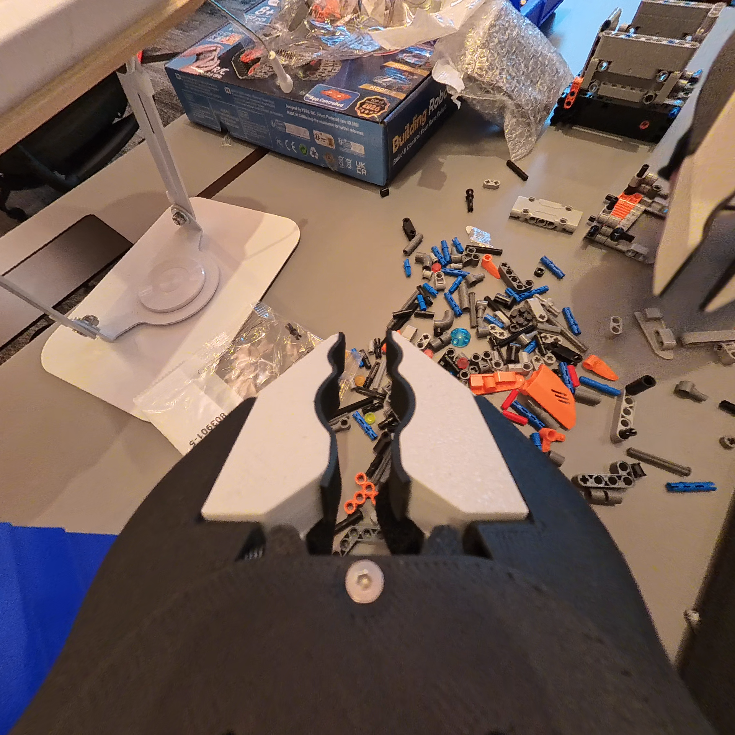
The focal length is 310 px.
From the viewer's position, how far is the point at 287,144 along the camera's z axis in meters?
0.348

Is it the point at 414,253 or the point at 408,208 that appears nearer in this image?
the point at 414,253

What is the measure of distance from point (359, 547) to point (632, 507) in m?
0.165

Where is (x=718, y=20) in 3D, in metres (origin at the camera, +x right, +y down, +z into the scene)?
(0.432, -0.426, 0.379)

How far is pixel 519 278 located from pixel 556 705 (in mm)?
259

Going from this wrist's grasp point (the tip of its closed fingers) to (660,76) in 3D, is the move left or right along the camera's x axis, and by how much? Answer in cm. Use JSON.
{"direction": "right", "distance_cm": 25.4}

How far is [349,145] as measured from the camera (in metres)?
0.303

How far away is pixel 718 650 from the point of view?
14.4 cm

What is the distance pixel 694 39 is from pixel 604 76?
5.9 centimetres

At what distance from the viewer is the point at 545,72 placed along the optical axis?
0.978ft

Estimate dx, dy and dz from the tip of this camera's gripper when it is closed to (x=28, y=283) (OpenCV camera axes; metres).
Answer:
(-0.353, -0.071, 0.169)

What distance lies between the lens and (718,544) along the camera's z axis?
171mm

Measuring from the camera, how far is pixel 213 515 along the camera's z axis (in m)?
0.063

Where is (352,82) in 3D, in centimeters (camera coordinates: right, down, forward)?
(-1.4, -27.8, 30.1)

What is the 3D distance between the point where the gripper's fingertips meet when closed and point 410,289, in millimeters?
131

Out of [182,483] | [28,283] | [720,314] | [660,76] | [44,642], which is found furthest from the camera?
[28,283]

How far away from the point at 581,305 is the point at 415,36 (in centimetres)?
24.9

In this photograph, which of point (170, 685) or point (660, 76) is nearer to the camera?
point (170, 685)

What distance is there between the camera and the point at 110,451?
0.234m

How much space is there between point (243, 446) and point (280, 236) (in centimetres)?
27.8

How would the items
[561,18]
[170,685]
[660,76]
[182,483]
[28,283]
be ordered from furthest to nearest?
[561,18] > [28,283] > [660,76] > [182,483] > [170,685]

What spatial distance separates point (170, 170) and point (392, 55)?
0.819ft

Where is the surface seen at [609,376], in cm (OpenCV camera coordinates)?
(16.7, 0.6, 21.3)

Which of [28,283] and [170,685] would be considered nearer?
[170,685]

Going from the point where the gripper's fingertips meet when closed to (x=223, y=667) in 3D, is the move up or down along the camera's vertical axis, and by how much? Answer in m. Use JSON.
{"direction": "down", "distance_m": 0.055}

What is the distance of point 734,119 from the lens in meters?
0.140

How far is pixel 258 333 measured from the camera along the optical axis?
10.15 inches
